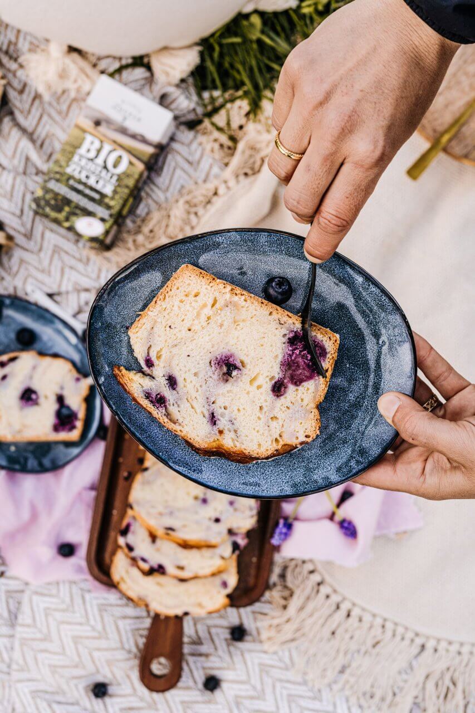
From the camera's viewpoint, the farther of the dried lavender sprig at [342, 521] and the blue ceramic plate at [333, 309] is the dried lavender sprig.
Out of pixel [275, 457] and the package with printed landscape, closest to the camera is pixel [275, 457].
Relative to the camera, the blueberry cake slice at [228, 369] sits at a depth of 48.0 cm.
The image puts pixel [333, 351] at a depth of 48.1 cm.
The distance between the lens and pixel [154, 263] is 48.6 cm.
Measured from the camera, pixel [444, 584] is 64.6 cm away.
